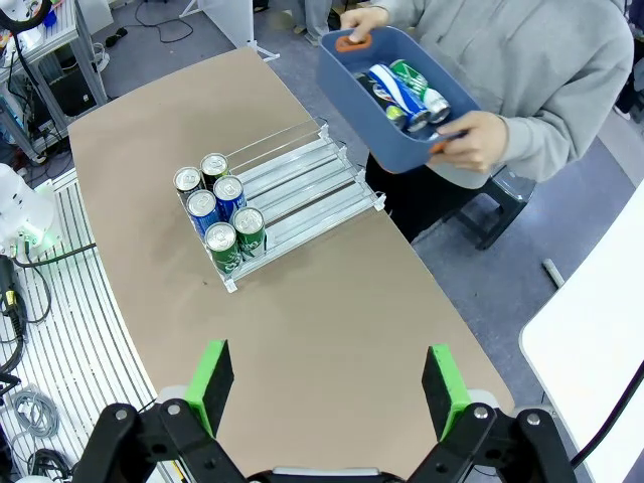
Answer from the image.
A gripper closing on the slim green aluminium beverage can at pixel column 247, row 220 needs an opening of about 4.6 centimetres.
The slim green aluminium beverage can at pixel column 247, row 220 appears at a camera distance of 59.1 centimetres.
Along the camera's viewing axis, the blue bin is 55.5 centimetres out.
